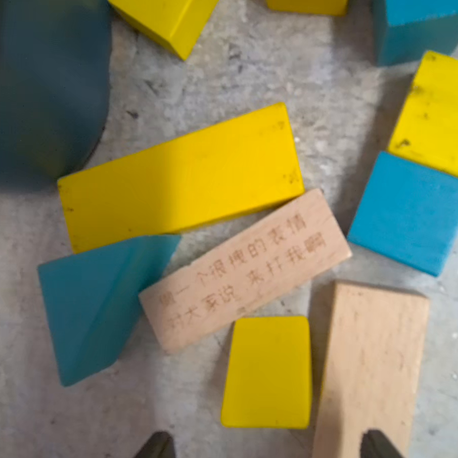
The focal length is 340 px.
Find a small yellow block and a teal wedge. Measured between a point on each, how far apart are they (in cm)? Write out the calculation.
Small yellow block: pixel (266, 371), depth ≈ 11.7 cm
Teal wedge: pixel (95, 303), depth ≈ 11.0 cm
Gap in the image plane ≈ 6.0 cm
Depth gap = 11.7 − 11.0 = 0.7 cm
Total distance = √(gap in the image plane² + depth gap²) = √(6.0² + 0.7²) = 6.0 cm
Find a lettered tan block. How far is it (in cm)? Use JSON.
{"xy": [247, 271], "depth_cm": 11.6}
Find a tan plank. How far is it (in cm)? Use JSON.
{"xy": [368, 377], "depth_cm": 11.0}
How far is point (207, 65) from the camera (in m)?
0.131
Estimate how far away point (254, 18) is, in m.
0.127
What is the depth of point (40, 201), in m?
0.149
